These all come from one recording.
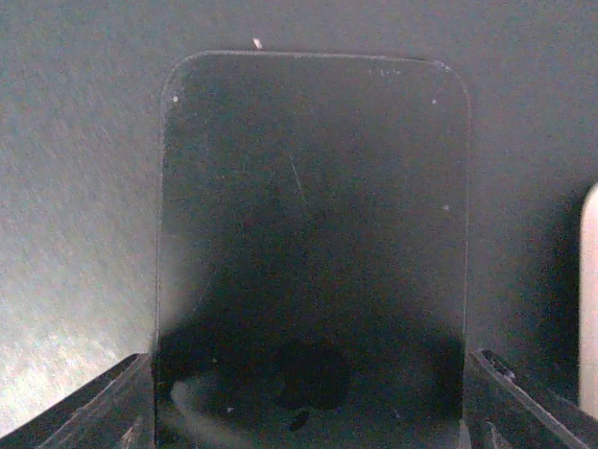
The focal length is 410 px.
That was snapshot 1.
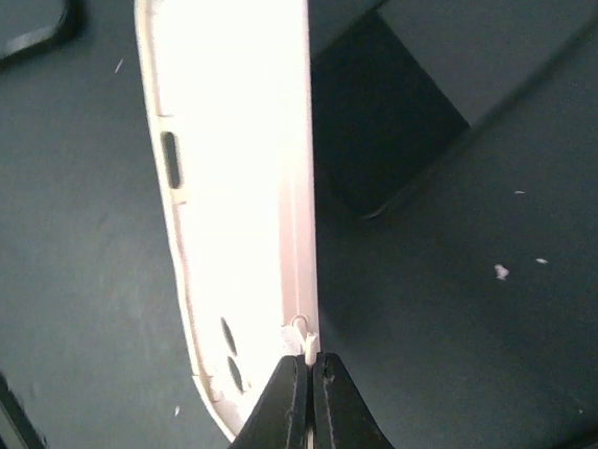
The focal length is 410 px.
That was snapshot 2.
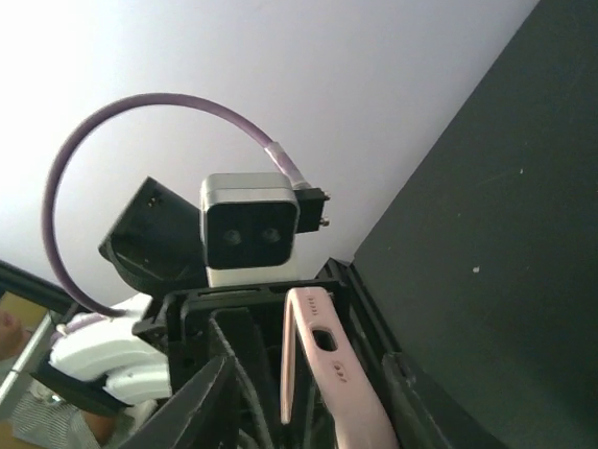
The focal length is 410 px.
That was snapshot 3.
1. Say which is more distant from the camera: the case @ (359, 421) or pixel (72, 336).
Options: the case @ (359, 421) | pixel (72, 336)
pixel (72, 336)
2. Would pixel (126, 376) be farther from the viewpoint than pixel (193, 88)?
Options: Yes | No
No
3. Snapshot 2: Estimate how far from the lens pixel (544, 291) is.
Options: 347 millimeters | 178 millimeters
178 millimeters
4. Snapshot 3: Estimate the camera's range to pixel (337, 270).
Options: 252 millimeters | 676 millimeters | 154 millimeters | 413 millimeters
676 millimeters
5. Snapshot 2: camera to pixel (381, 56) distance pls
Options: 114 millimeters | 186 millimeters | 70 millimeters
186 millimeters
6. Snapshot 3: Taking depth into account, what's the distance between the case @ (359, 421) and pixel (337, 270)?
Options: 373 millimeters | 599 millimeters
599 millimeters
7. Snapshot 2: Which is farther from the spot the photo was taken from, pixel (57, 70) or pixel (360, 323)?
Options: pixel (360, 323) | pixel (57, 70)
pixel (57, 70)
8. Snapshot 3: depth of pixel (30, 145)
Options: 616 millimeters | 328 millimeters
616 millimeters
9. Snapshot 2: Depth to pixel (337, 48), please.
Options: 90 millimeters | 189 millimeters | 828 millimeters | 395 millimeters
189 millimeters
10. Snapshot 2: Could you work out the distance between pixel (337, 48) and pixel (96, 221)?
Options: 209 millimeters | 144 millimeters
144 millimeters
